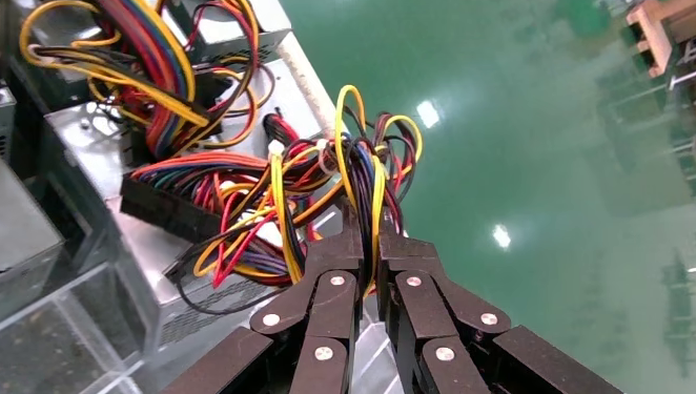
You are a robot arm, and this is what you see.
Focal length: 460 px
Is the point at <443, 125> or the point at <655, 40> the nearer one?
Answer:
The nearer one is the point at <443, 125>.
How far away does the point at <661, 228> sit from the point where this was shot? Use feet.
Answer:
Maybe 13.4 ft.
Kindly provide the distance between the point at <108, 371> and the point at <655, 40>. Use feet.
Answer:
roughly 19.5 ft
